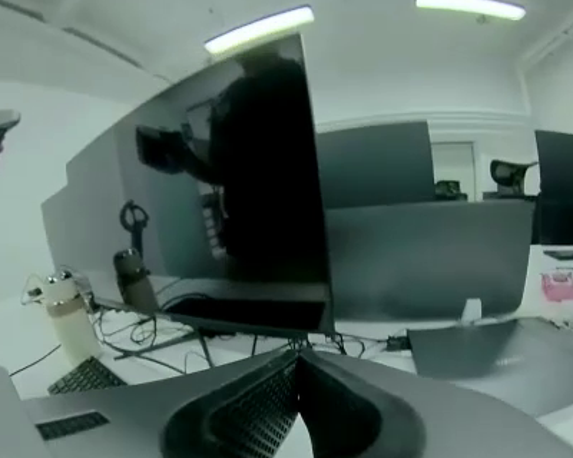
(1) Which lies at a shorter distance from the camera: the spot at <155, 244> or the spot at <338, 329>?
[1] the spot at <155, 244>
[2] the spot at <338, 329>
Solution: 1
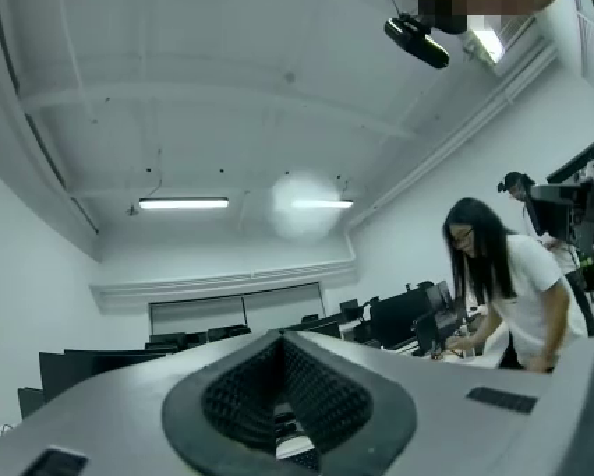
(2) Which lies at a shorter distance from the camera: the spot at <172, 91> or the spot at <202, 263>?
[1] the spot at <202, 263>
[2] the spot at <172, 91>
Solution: 2
